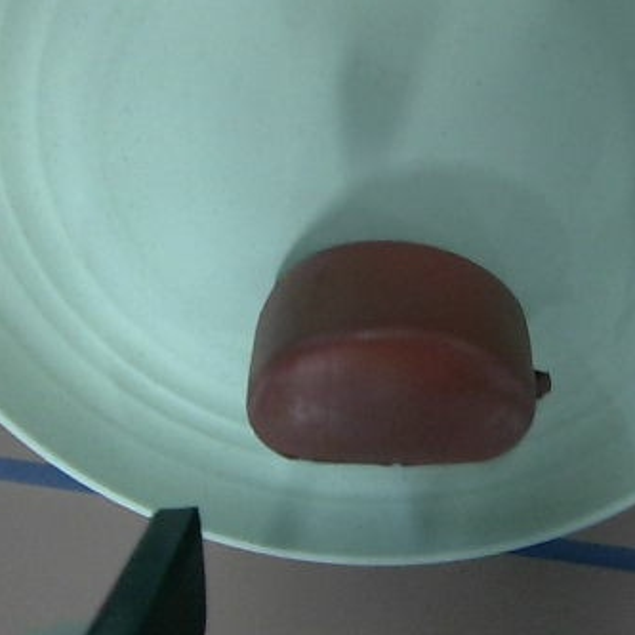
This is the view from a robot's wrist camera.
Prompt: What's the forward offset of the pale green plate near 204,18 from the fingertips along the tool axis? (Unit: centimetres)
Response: Close to 2.7 centimetres.

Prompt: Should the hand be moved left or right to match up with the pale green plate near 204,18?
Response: The answer is left.

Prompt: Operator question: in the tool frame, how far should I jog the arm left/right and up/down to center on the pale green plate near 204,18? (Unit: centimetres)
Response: It's 5.1 centimetres left and 9.4 centimetres up in the gripper's frame.

